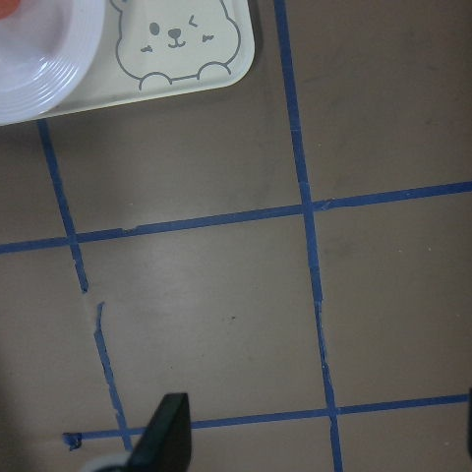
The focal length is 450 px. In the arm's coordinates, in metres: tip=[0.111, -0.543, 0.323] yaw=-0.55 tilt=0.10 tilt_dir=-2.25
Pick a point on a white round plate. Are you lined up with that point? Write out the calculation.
White round plate: at (35, 53)
Where the gripper would land: (308, 231)
Error right in the image ~ -0.260 m
Error up in the image ~ 0.179 m
Image right, in the arm's axes = (cos(yaw), sin(yaw)) = (cos(-0.55), sin(-0.55)) = (0.853, -0.523)
Image up, in the arm's axes = (-sin(yaw), cos(yaw)) = (0.523, 0.853)
Move = error right * image right + error up * image up = -0.260 * (0.853, -0.523) + 0.179 * (0.523, 0.853) = (-0.128, 0.289) m
Target = tip + move = (0.111, -0.543) + (-0.128, 0.289) = (-0.017, -0.254) m
Length of the move = sqrt((-0.128)**2 + 0.289**2) = 0.316 m
Lined up (within 0.02 m)? 0.316 >= 0.02, so no
